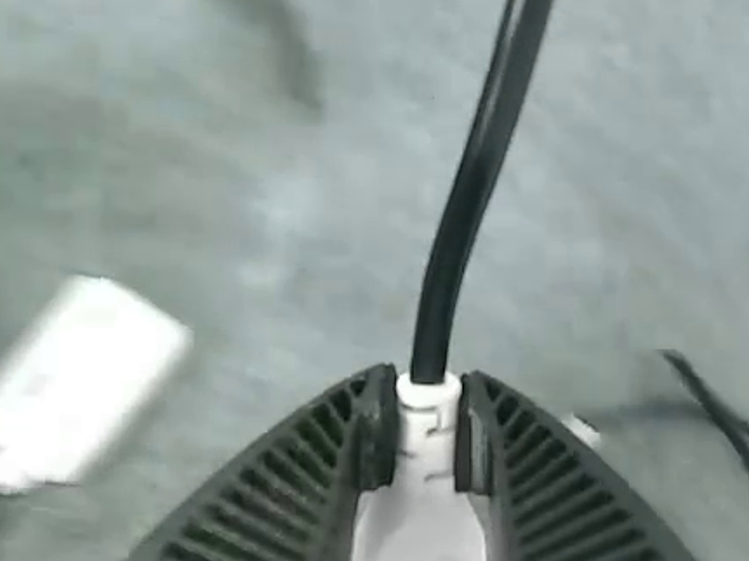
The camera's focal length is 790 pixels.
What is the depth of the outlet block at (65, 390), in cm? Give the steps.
Physical size ≈ 3.9 cm
Endpoints: (13, 348), (122, 436)
Size in pixels = √((122 − 13)² + (436 − 348)²) = 140 px
Depth = focal length × physical size ÷ size in pixels = 790 × 3.9 ÷ 140 = 22.0 cm
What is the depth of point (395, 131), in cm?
27.0
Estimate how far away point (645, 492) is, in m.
0.26
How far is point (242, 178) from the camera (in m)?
0.25
